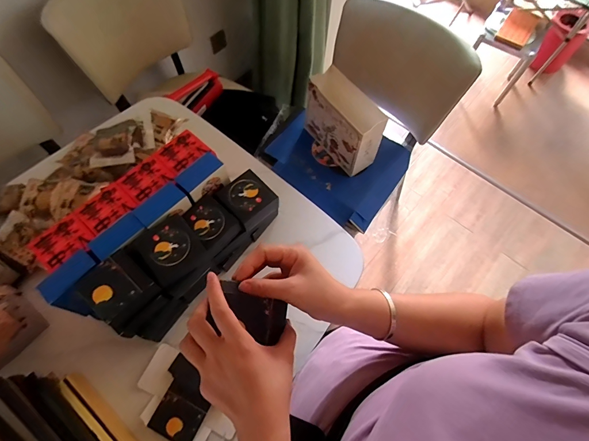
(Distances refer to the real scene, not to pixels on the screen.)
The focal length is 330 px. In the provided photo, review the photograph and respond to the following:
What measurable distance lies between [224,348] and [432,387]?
194 mm

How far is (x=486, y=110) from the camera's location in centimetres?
177.6

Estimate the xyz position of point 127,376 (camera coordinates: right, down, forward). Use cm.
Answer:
(-32.8, 30.7, 64.6)

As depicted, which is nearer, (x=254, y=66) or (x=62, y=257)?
(x=62, y=257)

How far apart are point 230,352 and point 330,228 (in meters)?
0.456

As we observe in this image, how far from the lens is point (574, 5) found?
1532 millimetres

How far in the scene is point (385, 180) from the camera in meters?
1.105

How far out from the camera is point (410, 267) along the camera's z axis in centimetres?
144.3

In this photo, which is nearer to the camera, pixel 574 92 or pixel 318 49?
pixel 318 49

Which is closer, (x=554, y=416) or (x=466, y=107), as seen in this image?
(x=554, y=416)

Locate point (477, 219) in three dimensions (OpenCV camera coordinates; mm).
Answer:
(835, -7, 1506)

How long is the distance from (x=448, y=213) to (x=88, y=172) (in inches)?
55.58

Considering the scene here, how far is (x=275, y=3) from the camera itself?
4.187ft

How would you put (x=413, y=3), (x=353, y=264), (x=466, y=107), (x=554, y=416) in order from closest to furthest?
(x=554, y=416), (x=353, y=264), (x=466, y=107), (x=413, y=3)

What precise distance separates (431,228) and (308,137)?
740 mm

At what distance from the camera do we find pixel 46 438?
0.469 m

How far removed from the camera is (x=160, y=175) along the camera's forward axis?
62.0 cm

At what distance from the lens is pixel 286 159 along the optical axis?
43.36 inches

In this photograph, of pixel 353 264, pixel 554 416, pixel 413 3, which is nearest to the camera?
pixel 554 416

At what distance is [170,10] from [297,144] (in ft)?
2.128

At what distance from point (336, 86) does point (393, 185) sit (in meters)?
0.381

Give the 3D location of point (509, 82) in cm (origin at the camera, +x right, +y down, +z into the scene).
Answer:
(114.4, -73.3, 175.4)

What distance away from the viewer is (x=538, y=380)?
21.9cm
